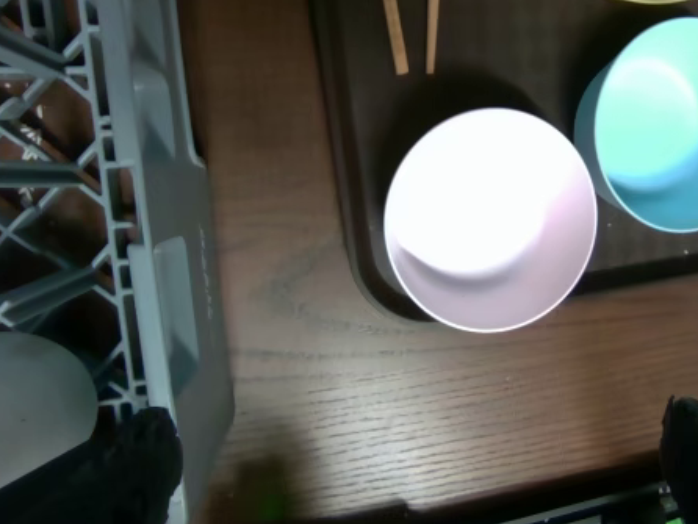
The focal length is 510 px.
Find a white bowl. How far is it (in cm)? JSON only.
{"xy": [490, 211], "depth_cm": 31.3}
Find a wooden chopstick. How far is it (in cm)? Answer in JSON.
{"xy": [393, 17], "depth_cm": 29.0}
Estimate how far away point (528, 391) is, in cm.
34.3
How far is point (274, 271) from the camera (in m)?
0.30
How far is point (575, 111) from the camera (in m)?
0.32
